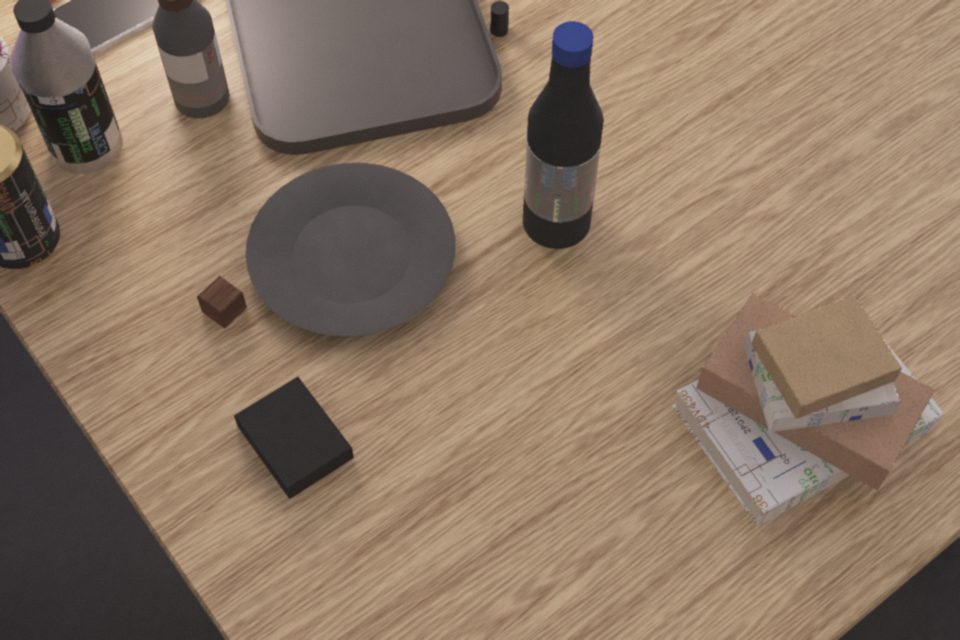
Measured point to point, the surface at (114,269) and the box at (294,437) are 0.240 meters apart.
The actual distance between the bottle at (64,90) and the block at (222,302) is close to 0.220 meters.
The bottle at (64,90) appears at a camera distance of 1.100 meters.
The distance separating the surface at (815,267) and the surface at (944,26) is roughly 0.322 meters.
